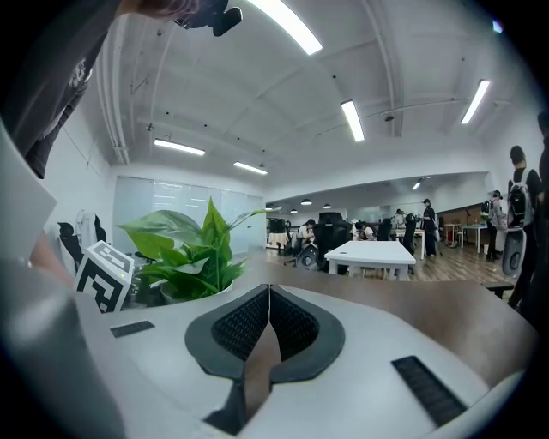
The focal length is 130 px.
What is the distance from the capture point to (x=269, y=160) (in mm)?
4879

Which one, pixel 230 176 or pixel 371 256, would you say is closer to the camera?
pixel 371 256

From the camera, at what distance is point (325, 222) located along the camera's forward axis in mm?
1671

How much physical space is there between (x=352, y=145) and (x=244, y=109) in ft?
10.590

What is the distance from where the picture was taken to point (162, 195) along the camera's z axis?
2992 millimetres

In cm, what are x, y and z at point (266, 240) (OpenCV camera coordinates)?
(-27.5, 92.1, 569.6)

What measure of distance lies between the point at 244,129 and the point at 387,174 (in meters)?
4.132

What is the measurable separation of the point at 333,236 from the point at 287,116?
9.834 feet

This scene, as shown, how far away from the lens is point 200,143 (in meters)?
3.334

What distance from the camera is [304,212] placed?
610.2 cm

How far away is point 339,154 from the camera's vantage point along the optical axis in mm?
3612

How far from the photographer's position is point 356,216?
17.165 feet

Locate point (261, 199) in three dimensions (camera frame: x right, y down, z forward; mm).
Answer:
(-500, -906, 5645)

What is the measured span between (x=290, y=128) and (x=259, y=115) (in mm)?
940

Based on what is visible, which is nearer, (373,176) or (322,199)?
(373,176)

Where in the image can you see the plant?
(184, 253)

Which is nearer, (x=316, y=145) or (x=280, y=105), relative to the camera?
(x=280, y=105)

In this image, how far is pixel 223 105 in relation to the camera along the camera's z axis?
7.315 feet
